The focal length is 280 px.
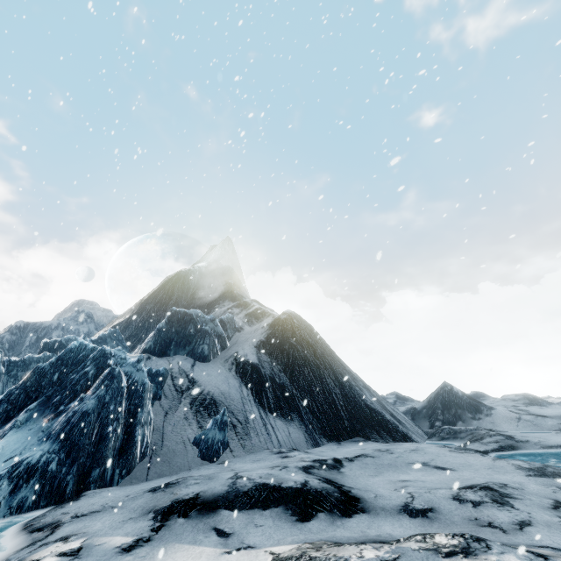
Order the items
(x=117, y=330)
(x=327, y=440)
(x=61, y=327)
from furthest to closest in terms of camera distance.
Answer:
(x=61, y=327) → (x=117, y=330) → (x=327, y=440)

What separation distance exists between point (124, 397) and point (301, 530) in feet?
33.5

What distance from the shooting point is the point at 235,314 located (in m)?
30.5

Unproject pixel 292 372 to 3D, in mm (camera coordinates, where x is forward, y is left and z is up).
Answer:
(19453, -821, -6413)

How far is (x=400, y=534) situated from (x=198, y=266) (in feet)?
152

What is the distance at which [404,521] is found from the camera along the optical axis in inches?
226

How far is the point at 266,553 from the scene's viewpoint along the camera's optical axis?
15.1ft

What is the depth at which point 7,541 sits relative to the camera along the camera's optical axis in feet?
20.4

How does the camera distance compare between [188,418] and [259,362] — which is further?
[259,362]

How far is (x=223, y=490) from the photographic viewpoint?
714 centimetres

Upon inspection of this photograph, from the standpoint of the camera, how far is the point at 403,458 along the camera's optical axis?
11086 mm

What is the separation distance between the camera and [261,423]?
1464 centimetres

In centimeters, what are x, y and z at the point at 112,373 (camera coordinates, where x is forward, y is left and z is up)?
(1292, 773, -430)

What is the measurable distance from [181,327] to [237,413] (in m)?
9.51

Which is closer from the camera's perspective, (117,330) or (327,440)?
(327,440)

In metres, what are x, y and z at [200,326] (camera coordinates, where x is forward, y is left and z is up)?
(22.33, 6.38, -3.66)

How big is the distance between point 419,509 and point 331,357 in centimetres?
1772

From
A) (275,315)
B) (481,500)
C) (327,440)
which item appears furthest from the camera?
(275,315)

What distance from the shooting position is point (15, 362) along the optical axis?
73.0ft

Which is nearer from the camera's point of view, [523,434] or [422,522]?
[422,522]

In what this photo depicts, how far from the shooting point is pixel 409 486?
7711 mm

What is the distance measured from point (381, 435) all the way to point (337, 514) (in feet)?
42.2

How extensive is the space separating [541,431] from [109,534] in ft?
91.0
